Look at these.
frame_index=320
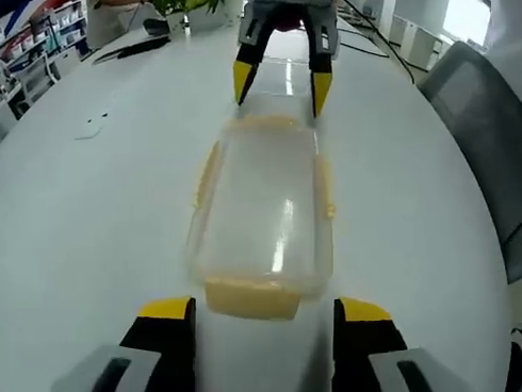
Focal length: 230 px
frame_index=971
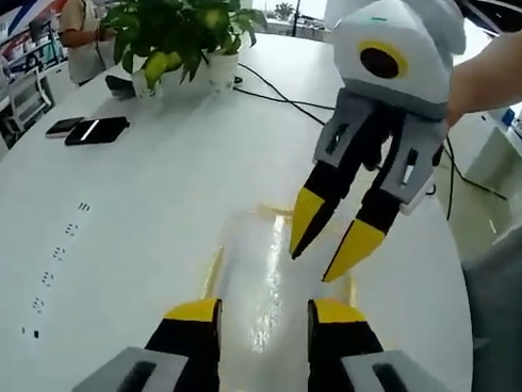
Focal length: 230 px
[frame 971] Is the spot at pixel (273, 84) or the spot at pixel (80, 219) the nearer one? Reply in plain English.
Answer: It looks like the spot at pixel (80, 219) is nearer.
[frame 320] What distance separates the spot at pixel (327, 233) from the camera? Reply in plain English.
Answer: Depth: 17.4cm.
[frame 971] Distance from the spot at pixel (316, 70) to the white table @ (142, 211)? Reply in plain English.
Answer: 76.6cm
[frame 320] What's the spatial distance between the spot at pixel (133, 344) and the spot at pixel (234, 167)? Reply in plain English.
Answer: It comes to 17.7cm.
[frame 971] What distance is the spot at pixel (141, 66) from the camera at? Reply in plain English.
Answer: The spot at pixel (141, 66) sits about 47.1cm away.
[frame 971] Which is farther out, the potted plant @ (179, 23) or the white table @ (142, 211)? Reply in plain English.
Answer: It would be the potted plant.
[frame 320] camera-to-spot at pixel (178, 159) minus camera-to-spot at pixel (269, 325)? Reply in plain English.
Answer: 9.0cm farther.
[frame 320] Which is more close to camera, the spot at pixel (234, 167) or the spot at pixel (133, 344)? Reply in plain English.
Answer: Closer: the spot at pixel (133, 344)
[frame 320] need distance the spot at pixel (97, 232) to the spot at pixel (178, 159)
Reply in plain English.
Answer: Close to 11.5cm.
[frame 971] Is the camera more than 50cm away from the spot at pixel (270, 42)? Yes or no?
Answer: yes
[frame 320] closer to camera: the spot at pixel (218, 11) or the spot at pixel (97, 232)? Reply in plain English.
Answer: Looks like the spot at pixel (97, 232).
